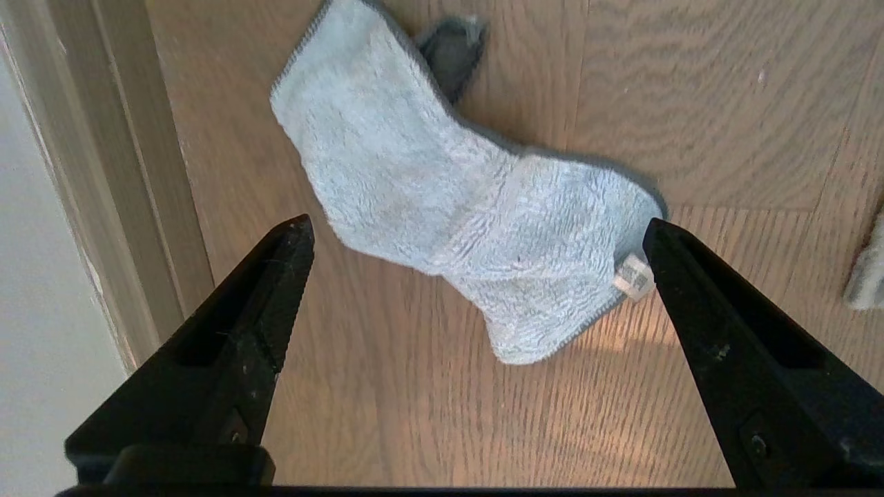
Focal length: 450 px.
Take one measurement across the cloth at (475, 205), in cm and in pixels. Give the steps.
Actual size ≈ 22.5 cm
Edges: (280, 75), (619, 301)
Size in pixels = sqrt((619 - 280)^2 + (301 - 75)^2) = 407 px
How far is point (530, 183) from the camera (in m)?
0.23
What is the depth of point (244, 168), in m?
0.28
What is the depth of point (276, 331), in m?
0.09
